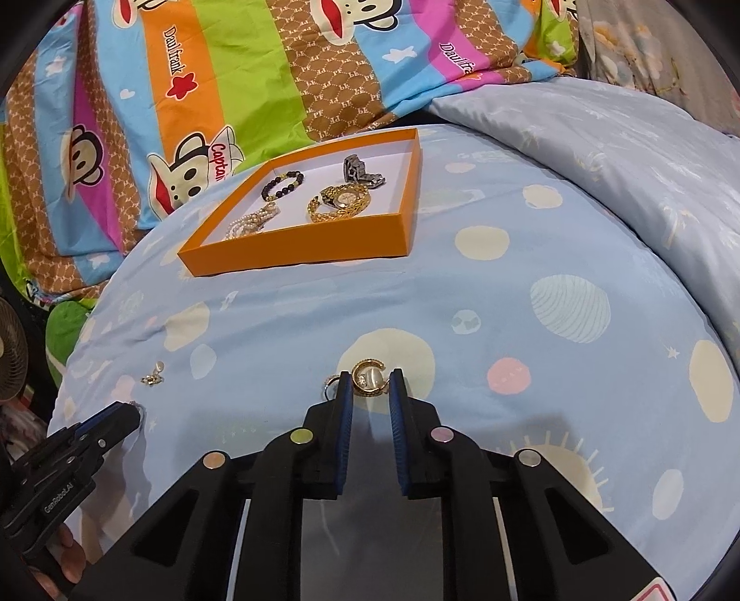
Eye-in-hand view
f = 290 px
Looking at point (406, 188) and point (554, 276), the camera sits closer to point (554, 276).
Looking at point (151, 211) and point (451, 272), the camera sits closer to point (451, 272).
Looking at point (607, 319) and point (559, 279), the camera sits closer to point (607, 319).
As the crow flies, point (451, 272) to point (559, 279) is sixty-six millimetres.
